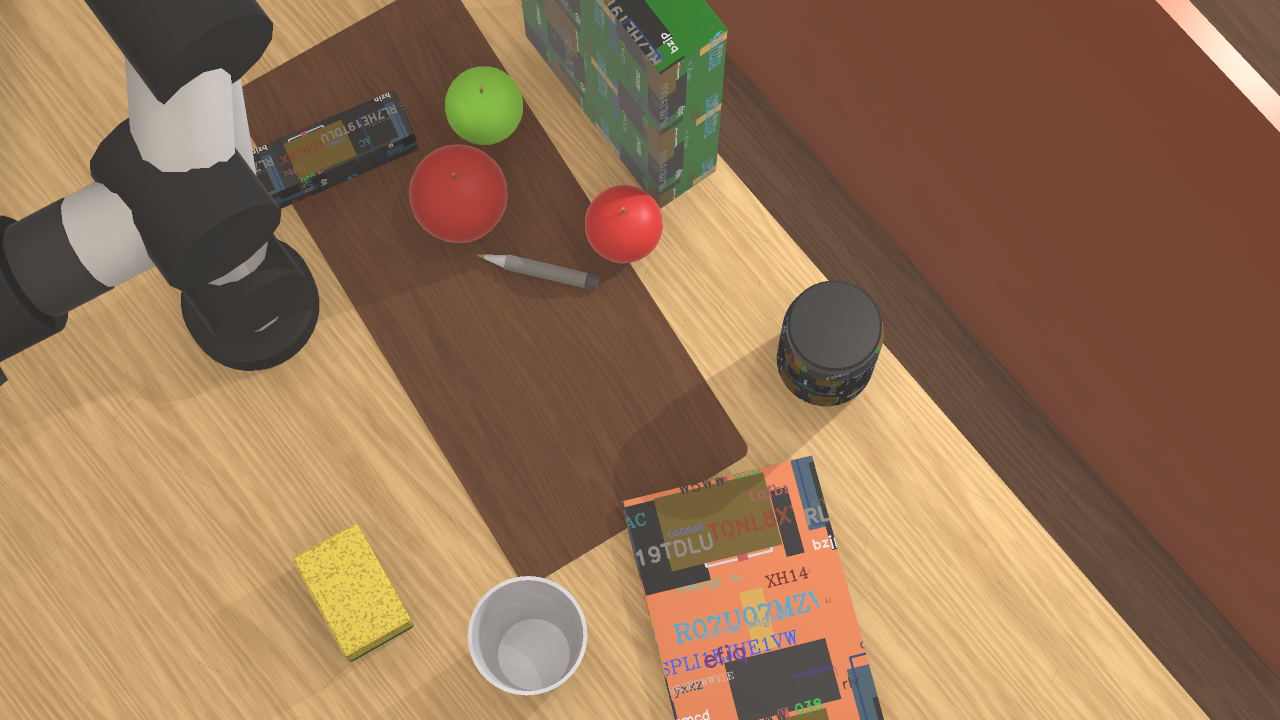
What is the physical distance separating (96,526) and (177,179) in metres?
0.536

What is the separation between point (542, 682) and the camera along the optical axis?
182.6 centimetres

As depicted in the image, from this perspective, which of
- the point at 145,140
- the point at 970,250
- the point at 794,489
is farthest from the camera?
the point at 970,250

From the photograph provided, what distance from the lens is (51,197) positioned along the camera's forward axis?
1.937m

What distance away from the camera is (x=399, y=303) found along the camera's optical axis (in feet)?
6.267

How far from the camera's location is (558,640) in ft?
6.018

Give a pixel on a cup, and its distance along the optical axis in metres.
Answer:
[527, 635], 1.835 metres

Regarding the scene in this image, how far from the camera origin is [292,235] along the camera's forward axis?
6.323ft

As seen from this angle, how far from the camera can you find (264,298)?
1.772 m

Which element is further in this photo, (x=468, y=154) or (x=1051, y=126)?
(x=1051, y=126)

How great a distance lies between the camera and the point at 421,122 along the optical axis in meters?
1.952

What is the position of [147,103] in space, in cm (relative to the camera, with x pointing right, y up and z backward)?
(-29.4, 15.3, -139.7)

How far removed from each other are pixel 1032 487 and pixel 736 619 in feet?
3.162

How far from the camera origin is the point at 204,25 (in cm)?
135.2

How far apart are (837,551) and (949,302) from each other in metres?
0.971

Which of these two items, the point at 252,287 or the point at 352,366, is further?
the point at 352,366

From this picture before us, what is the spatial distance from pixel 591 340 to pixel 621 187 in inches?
4.99

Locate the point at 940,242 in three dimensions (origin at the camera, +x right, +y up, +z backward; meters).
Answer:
(0.340, 0.133, -2.648)

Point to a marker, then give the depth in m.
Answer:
(544, 270), 1.904 m
